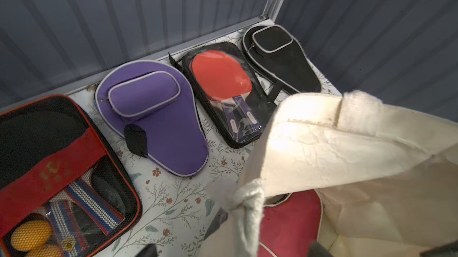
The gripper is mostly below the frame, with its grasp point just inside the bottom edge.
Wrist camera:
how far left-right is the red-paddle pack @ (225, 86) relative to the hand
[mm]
14 mm left
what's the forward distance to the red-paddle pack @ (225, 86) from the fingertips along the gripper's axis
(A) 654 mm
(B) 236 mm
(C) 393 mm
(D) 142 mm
C
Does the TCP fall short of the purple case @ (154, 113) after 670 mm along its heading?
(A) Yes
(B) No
B
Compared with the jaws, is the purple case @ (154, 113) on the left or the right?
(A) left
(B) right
A
